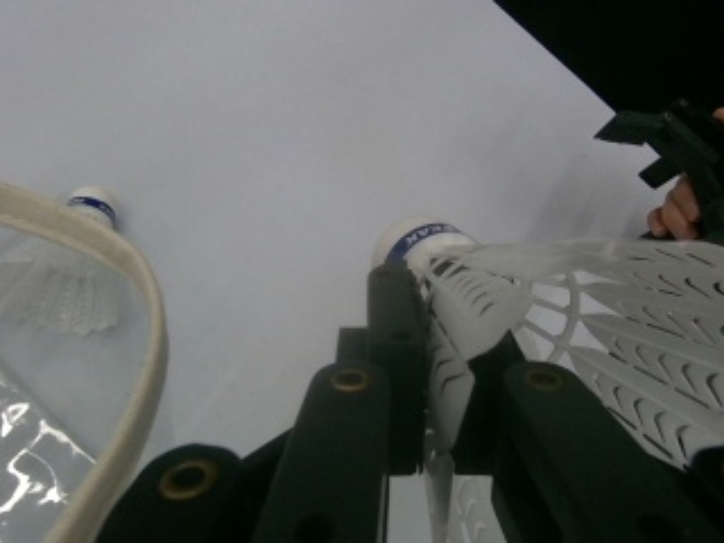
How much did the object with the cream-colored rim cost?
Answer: Can't tell from the photo.
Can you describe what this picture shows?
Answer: A dark gripper holds a white shuttlecock over a pale surface, with another shuttlecock and a clear item with a cream rim on the left, and part of a hand by a dark device on the right.
camera to the held shuttlecock at pixel (616, 329) distance pls
A rough figure will do. Say it as you would aloud.
Answer: One hundred sixty millimetres
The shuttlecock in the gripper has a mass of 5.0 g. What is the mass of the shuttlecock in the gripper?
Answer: The shuttlecock in the gripper has a mass of 5.0 g.
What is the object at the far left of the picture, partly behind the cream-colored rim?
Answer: It is a white shuttlecock with a blue band, seen through clear material.
